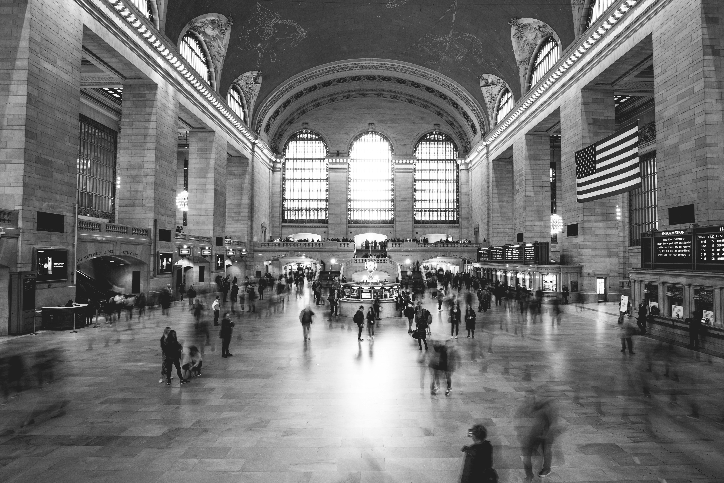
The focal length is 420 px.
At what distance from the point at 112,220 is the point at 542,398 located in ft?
104

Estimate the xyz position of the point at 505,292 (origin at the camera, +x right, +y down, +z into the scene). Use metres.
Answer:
(7.64, 2.74, 22.06)

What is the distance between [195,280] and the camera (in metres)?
26.9

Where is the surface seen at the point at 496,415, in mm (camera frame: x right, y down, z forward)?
(2074, 2672, 6365)

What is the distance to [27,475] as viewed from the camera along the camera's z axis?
4.75 metres

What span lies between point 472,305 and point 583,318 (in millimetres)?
5620

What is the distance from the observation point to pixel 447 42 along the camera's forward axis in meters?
32.5

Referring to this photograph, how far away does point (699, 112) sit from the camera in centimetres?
1348

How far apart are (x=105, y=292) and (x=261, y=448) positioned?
59.0ft

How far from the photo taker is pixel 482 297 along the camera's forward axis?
18598mm

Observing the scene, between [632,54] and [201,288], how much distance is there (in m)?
26.1

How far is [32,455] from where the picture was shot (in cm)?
523

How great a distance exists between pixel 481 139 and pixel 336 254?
57.6 feet

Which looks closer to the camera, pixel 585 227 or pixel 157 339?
pixel 157 339

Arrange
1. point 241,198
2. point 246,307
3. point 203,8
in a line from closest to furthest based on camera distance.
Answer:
point 246,307, point 203,8, point 241,198

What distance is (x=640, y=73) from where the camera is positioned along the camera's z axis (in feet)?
68.9

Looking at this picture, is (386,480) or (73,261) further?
(73,261)

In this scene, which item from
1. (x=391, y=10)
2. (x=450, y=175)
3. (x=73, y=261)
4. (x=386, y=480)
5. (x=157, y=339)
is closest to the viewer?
(x=386, y=480)

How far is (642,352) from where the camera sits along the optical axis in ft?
34.5

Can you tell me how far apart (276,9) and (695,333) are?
28813 millimetres

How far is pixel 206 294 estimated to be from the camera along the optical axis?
26133 millimetres

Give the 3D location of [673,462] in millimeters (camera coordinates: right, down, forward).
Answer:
(3708, 2630, 4866)

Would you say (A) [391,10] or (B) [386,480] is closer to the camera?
(B) [386,480]
